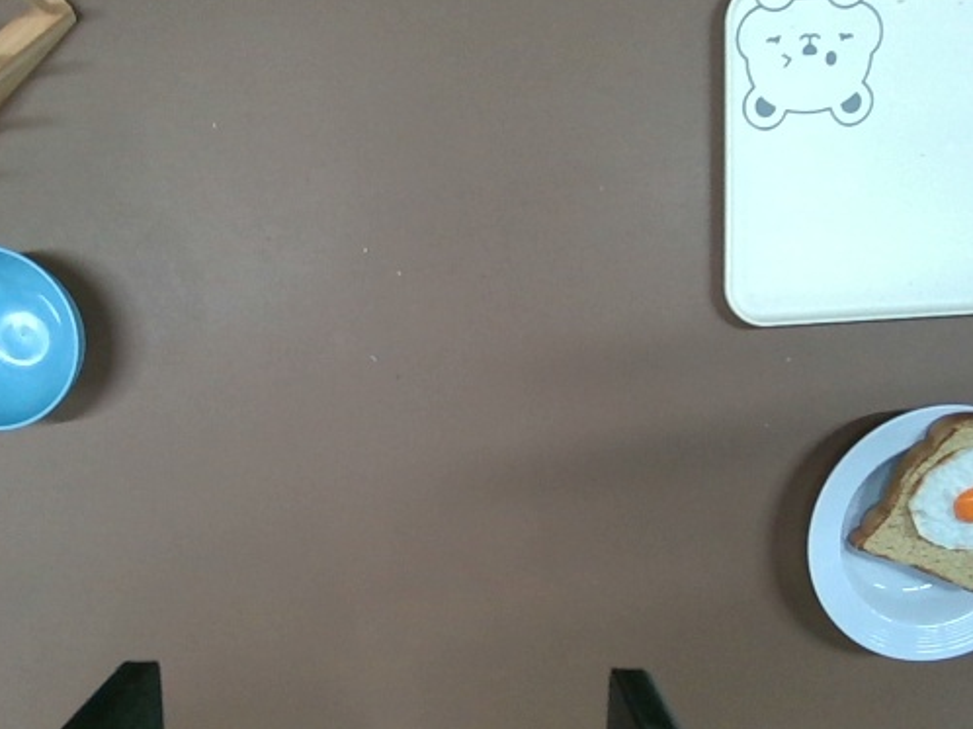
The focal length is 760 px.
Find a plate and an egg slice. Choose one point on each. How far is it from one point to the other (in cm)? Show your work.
Plate: pixel (893, 610), depth: about 64.3 cm
Egg slice: pixel (972, 499), depth: about 59.7 cm
Offset across the image: about 10.6 cm
Depth offset = 64.3 - 59.7 = 4.6 cm
Total distance = sqrt(offset across the image^2 + depth offset^2) = sqrt(10.6^2 + 4.6^2) = 11.6 cm
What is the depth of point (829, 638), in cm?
66.9
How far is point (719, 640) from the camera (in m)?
0.665
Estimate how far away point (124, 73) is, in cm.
57.4
